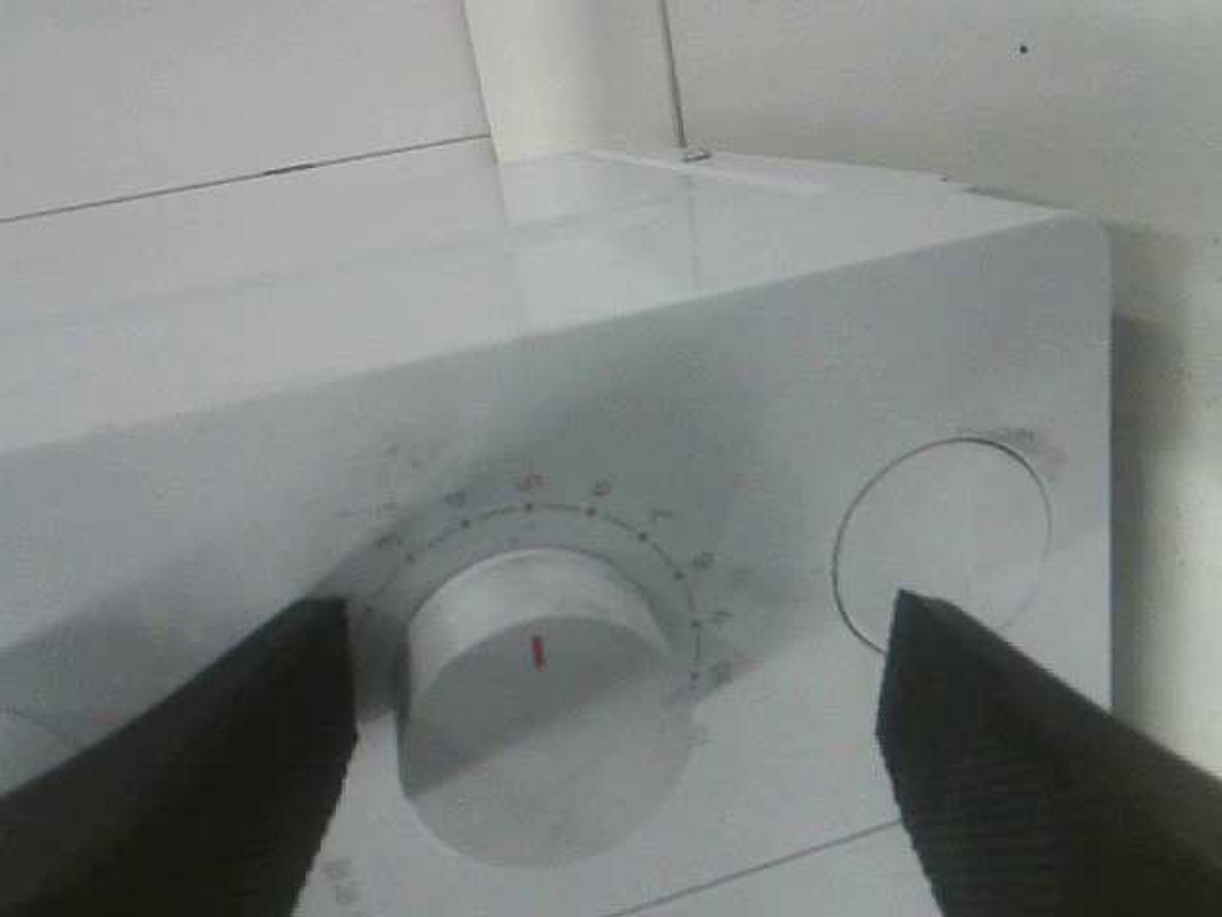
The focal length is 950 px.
width (the round button at (548, 717)): 3.4 centimetres
estimated depth of the round button at (548, 717): 11.5 centimetres
